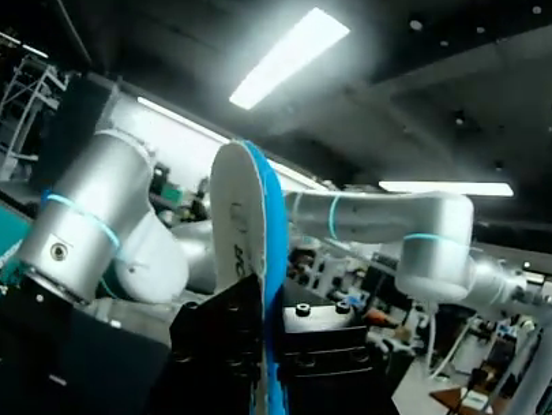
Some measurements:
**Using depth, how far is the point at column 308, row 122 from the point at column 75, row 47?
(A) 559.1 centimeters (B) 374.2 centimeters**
(B) 374.2 centimeters

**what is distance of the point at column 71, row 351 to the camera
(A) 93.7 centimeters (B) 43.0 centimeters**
(B) 43.0 centimeters

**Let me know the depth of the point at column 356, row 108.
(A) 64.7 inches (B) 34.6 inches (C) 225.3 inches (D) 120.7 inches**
(D) 120.7 inches

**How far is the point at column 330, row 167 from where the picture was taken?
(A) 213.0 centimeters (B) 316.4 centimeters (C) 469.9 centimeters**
(C) 469.9 centimeters

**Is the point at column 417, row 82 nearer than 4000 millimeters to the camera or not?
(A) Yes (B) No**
(A) Yes

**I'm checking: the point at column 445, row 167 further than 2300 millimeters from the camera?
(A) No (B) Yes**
(B) Yes

